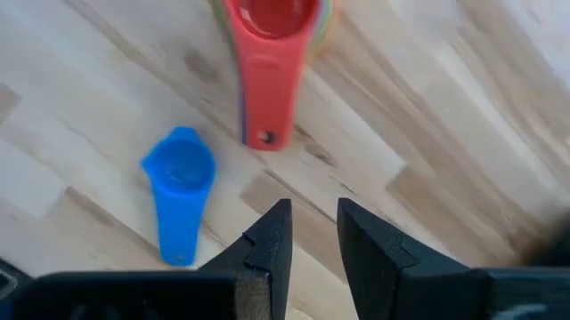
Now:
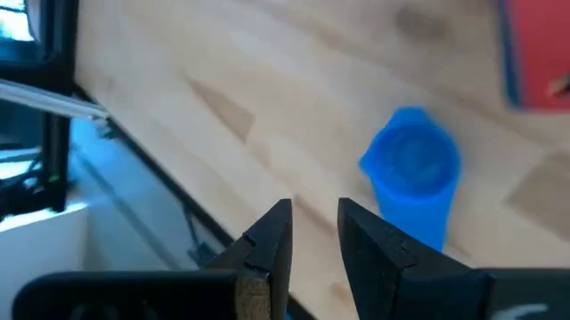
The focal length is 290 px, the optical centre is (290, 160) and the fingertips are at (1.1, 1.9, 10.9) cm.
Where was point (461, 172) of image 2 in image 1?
[215, 176]
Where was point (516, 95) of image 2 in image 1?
[244, 140]
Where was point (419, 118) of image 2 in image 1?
[190, 136]
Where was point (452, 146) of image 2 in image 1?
[211, 159]
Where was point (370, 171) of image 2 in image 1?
[150, 170]
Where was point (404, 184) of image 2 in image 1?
[176, 182]
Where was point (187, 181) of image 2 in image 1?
out of view
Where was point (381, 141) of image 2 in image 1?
[161, 149]
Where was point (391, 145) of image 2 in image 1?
[168, 153]
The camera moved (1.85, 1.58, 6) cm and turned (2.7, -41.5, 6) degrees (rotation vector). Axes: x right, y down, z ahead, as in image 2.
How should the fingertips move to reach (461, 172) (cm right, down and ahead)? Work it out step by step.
Same point in image 1: (215, 176)
Lens distortion: small, but the parallax is too slight for a reliable depth
Depth by eye ≈ 18.1 cm
Right of the camera = (x - centre x) × depth / focal length = (461 - 290) × 18.1 / 290 = 10.7 cm
Down from the camera = (y - centre y) × depth / focal length = (172 - 160) × 18.1 / 290 = 0.7 cm
From the fingertips = (right, down, depth) - fingertips = (10.7, 0.7, 18.1) - (1.1, 1.9, 10.9) = (9.6, -1.2, 7.2) cm
Is that point where the fingertips would close? no
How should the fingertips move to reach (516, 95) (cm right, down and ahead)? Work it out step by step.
Same point in image 1: (244, 140)
Lens distortion: small
With the camera's turn undone = (244, 140) rotated by (-2.7, 41.5, -6) degrees = (472, 145)
Disparity in y = 145 - 95 = 50 px
Pixels from centre = 145 - 160 = -15 px
Depth = (focal length × move down - pixels from centre × move ahead) / disparity = (290 × 1.58 - (-15) × 6) / 50 = (458.2 - (-90)) / 50 = 548.2 / 50 = 11.0 cm
Right of the camera = (x - centre x) × depth / focal length = (516 - 290) × 11.0 / 290 = 8.6 cm
Down from the camera = (y - centre y) × depth / focal length = (95 - 160) × 11.0 / 290 = -2.5 cm
From the fingertips = (right, down, depth) - fingertips = (8.6, -2.5, 11.0) - (1.1, 1.9, 10.9) = (7.5, -4.4, 0.1) cm
Is that point where the fingertips would close? no
